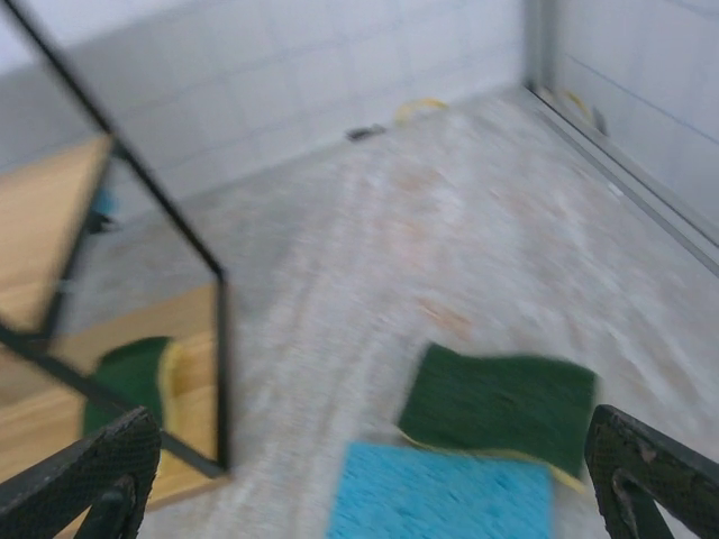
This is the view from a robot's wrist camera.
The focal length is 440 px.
Query: If the gripper swept sideways toward the green sponge at (522,404), which of its sides, right or left, would the gripper reach first, as seen from the camera?
1: right
2: left
Result: 2: left
Query: In the camera image, the green sponge at (522,404) is absent from which side of the blue sponge at (398,493): left or right?
1: left
2: right
Result: 1: left
